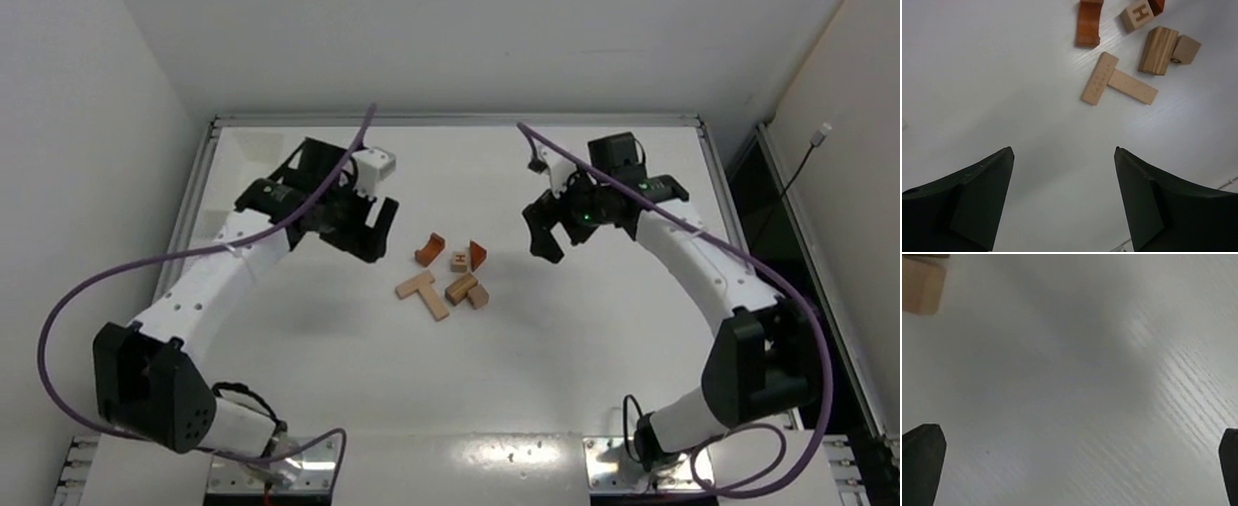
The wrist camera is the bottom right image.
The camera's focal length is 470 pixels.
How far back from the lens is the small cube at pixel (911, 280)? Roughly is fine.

The depth is 27 cm.

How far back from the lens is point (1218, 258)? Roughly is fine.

The depth is 29 cm.

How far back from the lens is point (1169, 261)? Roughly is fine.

The depth is 29 cm.

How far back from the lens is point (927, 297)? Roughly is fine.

The depth is 28 cm.

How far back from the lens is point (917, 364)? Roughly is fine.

The depth is 31 cm.

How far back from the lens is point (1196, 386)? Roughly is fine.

The depth is 30 cm.

